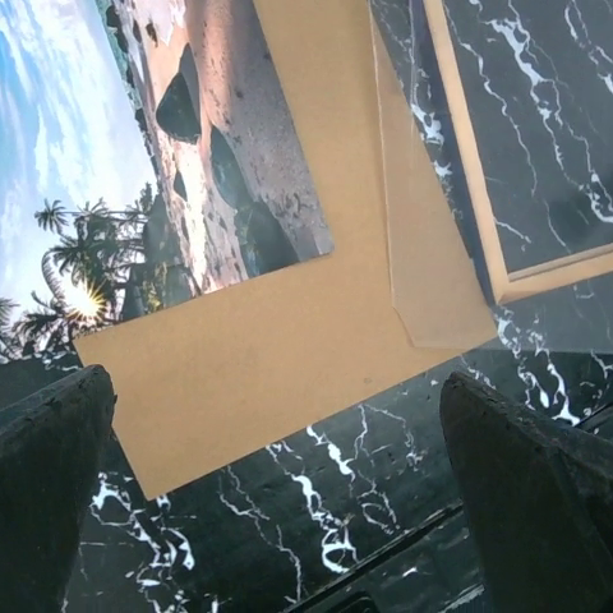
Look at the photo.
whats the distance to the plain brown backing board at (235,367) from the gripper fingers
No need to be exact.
around 27 centimeters
